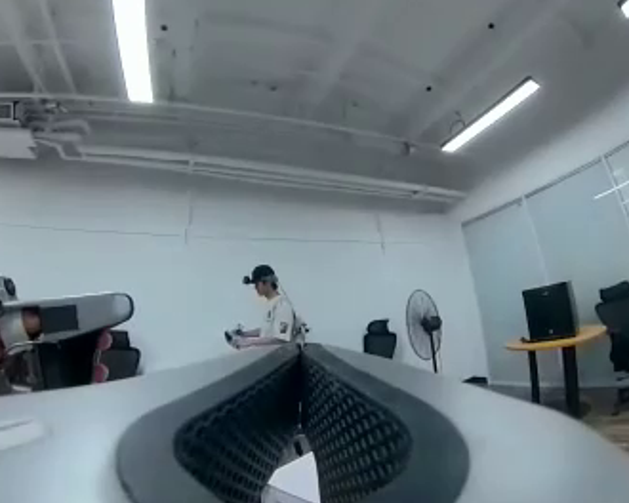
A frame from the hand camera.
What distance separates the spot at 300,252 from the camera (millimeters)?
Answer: 3505 mm.
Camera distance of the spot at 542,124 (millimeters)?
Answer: 2980 mm.
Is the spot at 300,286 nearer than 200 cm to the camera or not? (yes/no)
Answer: No.
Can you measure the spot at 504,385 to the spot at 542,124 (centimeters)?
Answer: 365.6 cm.
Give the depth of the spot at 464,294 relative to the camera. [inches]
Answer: 166.5 in.
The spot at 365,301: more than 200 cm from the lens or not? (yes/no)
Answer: Yes.
